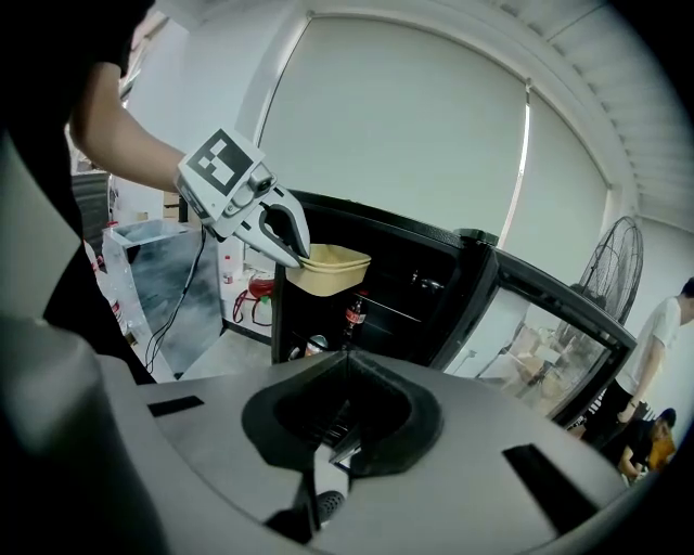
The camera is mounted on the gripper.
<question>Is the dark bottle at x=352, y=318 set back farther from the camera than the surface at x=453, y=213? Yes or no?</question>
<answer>No</answer>
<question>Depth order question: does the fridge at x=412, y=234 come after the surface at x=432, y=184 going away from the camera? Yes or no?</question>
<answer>No</answer>
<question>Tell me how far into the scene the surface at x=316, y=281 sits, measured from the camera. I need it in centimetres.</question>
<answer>24</answer>
